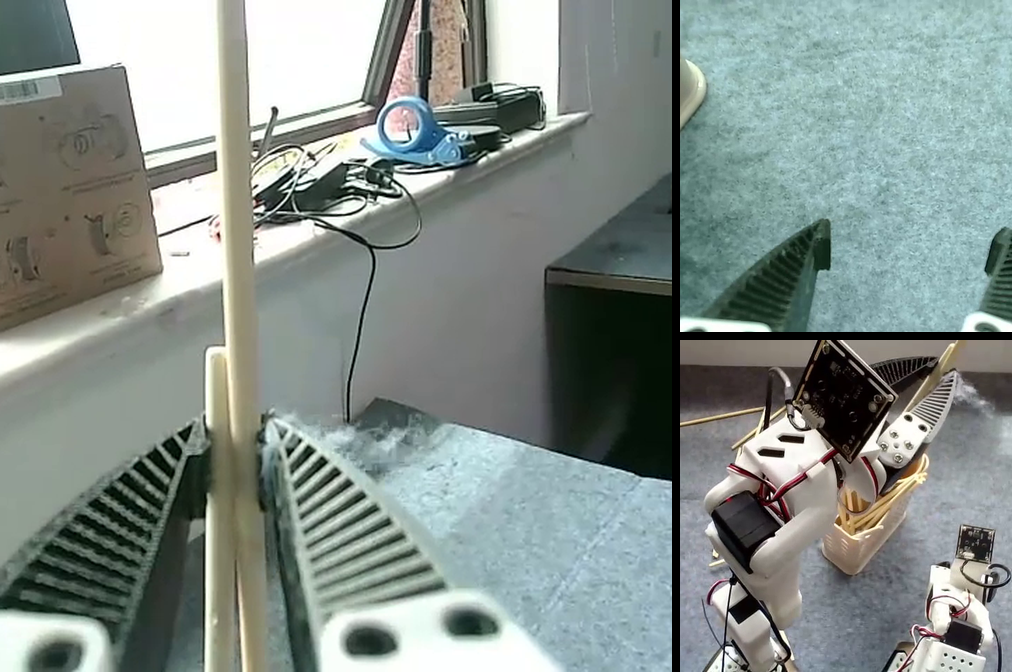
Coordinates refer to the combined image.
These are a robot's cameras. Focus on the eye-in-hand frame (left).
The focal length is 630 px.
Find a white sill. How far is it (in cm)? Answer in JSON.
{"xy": [56, 350], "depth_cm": 47.3}
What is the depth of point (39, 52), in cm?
61.2
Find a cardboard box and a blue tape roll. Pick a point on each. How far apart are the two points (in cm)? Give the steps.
Cardboard box: at (28, 189), depth ~ 50.2 cm
Blue tape roll: at (416, 131), depth ~ 88.0 cm
Offset in the image plane ~ 43.9 cm
Depth offset = 88.0 - 50.2 = 37.8 cm
Distance = sqrt(offset in the image plane**2 + depth offset**2) = sqrt(43.9**2 + 37.8**2) = 57.9 cm
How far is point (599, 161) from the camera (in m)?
1.283
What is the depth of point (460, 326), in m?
0.980
